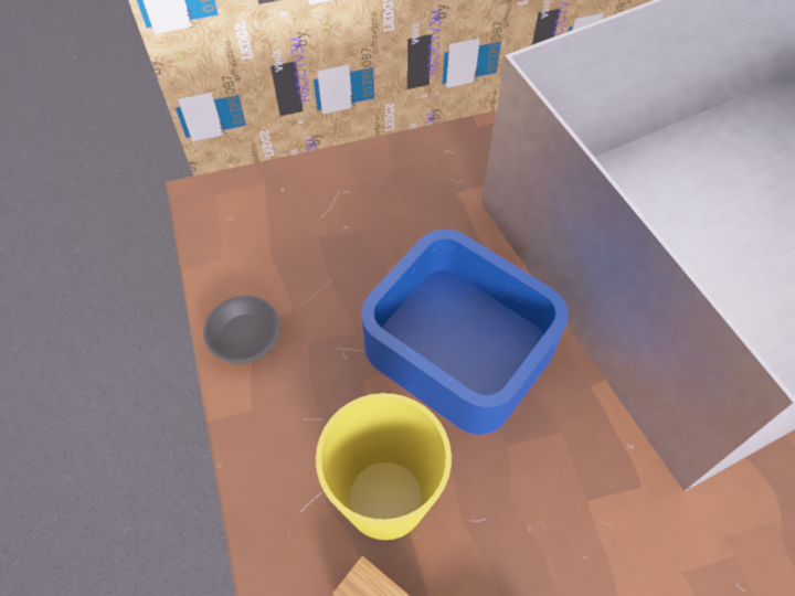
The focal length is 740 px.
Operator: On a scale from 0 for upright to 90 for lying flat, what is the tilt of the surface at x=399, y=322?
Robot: 90 degrees
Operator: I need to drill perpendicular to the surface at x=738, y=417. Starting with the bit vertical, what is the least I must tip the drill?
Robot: 90 degrees
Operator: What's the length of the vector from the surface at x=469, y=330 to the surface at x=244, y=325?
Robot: 17.5 cm
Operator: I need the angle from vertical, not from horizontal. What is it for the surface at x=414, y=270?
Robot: 1 degree
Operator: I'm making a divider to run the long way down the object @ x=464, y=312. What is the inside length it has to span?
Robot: 10.8 cm
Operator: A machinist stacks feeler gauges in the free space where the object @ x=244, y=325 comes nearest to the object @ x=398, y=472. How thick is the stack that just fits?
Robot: 10.7 cm
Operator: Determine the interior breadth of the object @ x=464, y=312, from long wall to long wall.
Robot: 9.2 cm
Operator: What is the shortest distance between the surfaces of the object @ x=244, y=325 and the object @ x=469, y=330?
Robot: 6.3 cm
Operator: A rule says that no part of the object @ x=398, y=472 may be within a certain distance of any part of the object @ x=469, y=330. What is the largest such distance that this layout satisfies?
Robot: 3.8 cm
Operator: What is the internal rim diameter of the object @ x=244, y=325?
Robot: 5.4 cm
